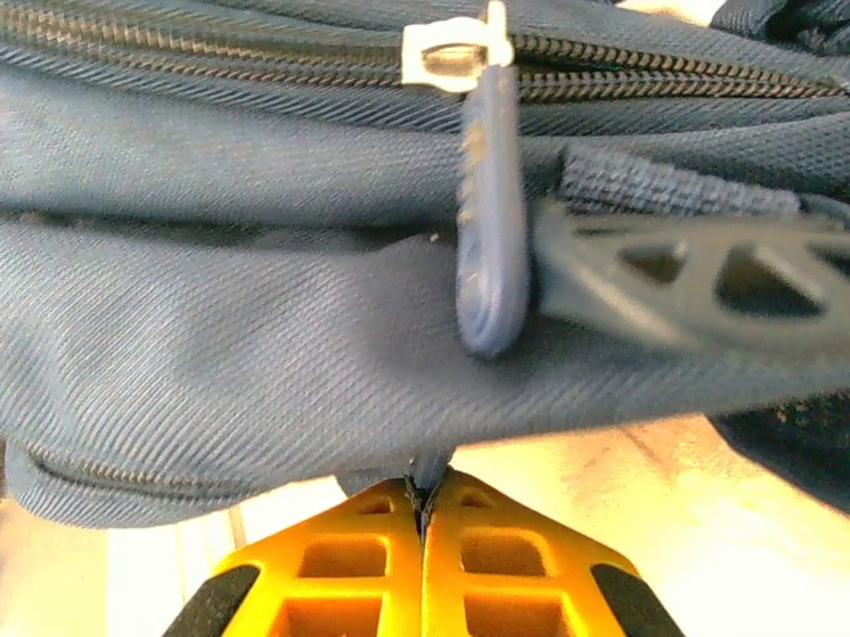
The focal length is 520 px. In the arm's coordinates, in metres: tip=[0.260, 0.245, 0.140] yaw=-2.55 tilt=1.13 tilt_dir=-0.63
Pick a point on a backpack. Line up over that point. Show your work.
Backpack: pixel (266, 332)
Spot straight below the gripper: (432, 514)
Error right in the image ≈ 0.002 m
Error up in the image ≈ 0.018 m
Image right, in the arm's axes = (cos(yaw), sin(yaw)) = (cos(-2.55), sin(-2.55)) = (-0.830, -0.558)
Image up, in the arm's axes = (-sin(yaw), cos(yaw)) = (0.558, -0.830)
Move = error right · image right + error up · image up = 0.002 · (-0.830, -0.558) + 0.018 · (0.558, -0.830) = (0.008, -0.016) m
New position = tip + move = (0.260, 0.245) + (0.008, -0.016) = (0.268, 0.229) m
Distance to move = √(0.008² + (-0.016)²) = 0.018 m
Lined up before moving (within 0.02 m)? 0.018 < 0.02, so yes
